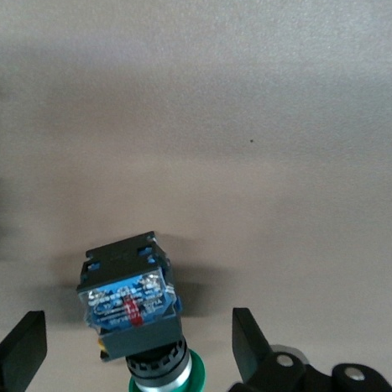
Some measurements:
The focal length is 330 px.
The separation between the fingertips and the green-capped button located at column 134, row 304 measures 0.042m.
